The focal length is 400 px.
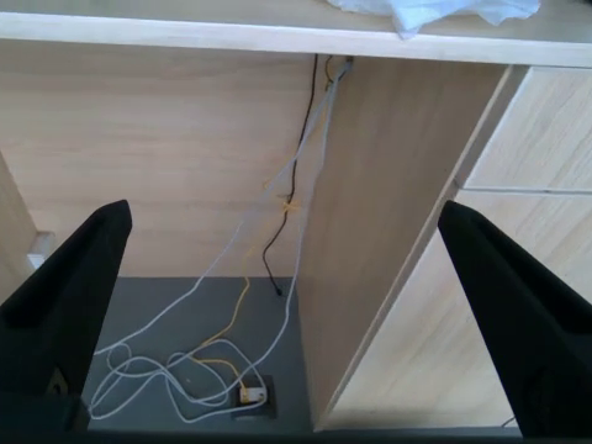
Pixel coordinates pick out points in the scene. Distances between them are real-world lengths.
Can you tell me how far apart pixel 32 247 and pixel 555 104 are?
3.748ft

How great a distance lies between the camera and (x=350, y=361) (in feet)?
2.47

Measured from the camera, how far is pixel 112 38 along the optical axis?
26.5 cm

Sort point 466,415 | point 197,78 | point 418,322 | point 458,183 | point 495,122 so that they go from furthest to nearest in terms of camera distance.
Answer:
point 466,415 > point 197,78 > point 418,322 > point 458,183 > point 495,122

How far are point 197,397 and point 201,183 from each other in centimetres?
55.8

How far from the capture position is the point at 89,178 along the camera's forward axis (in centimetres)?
96.9

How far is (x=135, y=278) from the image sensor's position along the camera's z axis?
1.24 meters

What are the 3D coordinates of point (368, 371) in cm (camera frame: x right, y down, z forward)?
(12.4, 26.2, 72.7)

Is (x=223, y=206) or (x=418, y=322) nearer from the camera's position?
(x=418, y=322)

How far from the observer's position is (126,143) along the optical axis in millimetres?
912

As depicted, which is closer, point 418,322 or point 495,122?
point 495,122

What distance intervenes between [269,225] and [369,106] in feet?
1.78

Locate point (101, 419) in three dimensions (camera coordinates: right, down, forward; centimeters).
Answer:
(-49.1, 50.1, 98.7)

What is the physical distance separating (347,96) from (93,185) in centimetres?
64.8

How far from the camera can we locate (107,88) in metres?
0.81

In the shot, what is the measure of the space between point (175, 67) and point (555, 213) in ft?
2.25

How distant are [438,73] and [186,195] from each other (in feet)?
2.39

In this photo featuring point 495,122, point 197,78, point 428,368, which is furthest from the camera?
point 197,78

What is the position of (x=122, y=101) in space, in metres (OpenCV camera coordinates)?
(-0.366, -0.253, 0.840)

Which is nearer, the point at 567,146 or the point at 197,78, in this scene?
the point at 567,146

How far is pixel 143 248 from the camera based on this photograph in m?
1.17

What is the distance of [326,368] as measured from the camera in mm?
920

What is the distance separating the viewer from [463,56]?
0.31m
